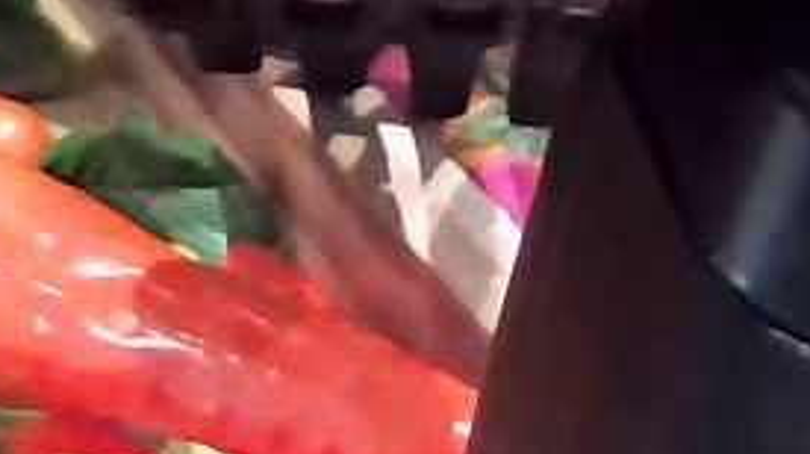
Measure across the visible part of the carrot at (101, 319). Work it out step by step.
True size: about 3.3 cm
Edges: (68, 411), (134, 228)
Apparent size = sqrt((134 - 68)^2 + (411 - 228)^2) = 195 px
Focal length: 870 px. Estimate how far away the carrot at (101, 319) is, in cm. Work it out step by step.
Depth = focal length * true size / apparent size = 870 * 3.3 / 195 = 14.7 cm
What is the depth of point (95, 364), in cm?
14.8
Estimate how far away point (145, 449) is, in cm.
15.2
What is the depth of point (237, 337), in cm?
15.2
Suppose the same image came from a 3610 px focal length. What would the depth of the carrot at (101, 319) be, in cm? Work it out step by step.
Depth = focal length * true size / apparent size = 3610 * 3.3 / 195 = 61.1 cm
